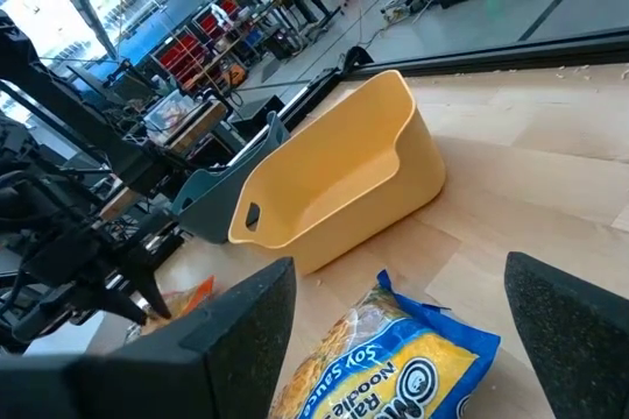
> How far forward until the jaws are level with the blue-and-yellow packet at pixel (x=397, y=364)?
Approximately 6.0 cm
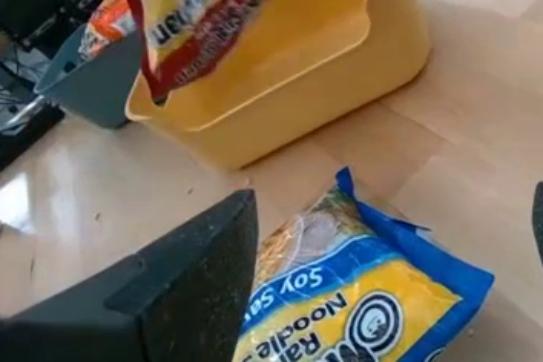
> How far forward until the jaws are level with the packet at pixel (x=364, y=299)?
Approximately 5.7 cm
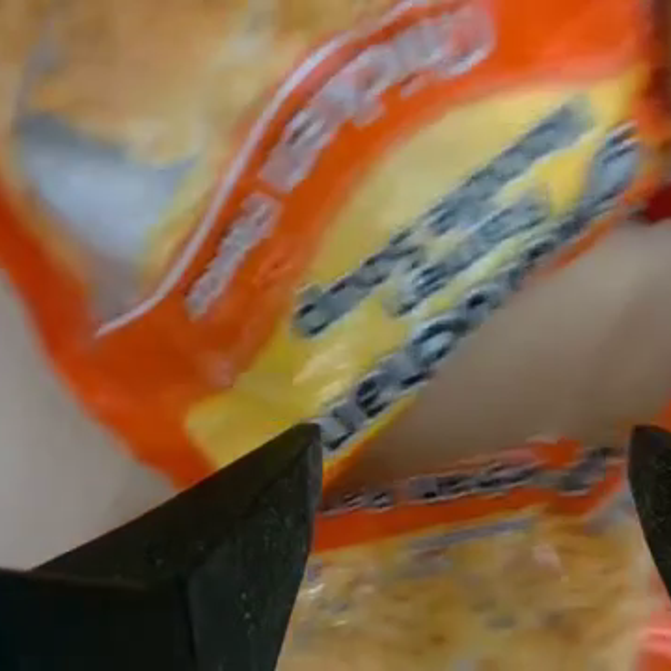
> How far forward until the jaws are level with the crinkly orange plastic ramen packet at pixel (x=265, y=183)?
Approximately 0.7 cm
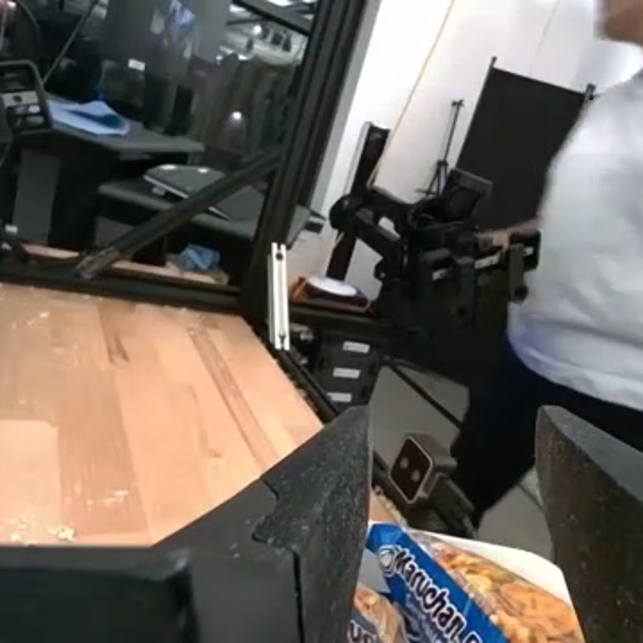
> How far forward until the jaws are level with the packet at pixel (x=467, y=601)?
Approximately 7.1 cm
